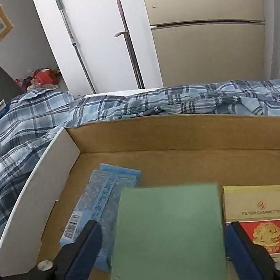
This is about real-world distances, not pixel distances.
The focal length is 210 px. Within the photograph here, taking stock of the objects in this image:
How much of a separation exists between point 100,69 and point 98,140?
1.527 metres

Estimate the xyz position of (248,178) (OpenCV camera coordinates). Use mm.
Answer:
(94, 31, 160)

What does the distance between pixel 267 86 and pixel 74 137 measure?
28.1 cm

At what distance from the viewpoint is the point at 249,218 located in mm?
114

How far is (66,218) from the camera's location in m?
0.173

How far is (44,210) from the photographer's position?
0.563 feet

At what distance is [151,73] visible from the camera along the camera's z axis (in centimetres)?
155.1

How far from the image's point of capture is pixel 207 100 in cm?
23.9

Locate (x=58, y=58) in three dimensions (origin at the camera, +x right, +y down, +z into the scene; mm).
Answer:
(-696, -699, 1577)

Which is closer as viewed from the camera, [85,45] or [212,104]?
[212,104]

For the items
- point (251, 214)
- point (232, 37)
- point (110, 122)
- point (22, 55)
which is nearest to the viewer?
point (251, 214)

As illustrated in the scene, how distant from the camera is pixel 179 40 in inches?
34.30

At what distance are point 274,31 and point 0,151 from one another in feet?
5.273

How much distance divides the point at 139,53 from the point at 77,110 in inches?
50.86

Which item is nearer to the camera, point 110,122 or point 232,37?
point 110,122

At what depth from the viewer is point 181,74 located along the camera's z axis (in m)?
0.993

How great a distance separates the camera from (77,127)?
0.214 m

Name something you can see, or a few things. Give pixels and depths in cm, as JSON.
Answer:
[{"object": "green pack", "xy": [167, 255], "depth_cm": 10.4}]
